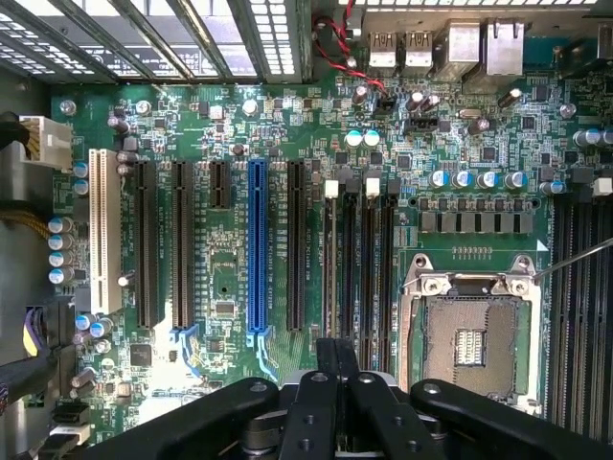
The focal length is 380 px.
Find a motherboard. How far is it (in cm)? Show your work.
Position in the image: (256, 222)
Opposite edges: (73, 264), (552, 243)
Apparent span = √((552 − 73)² + (264 − 243)²) = 479 px
Actual span ≈ 26.4 cm
Depth = focal length × actual span ÷ apparent span = 380 × 26.4 ÷ 479 = 20.9 cm
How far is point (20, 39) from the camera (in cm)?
15.6
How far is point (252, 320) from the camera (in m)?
0.20
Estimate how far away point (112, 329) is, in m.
0.21
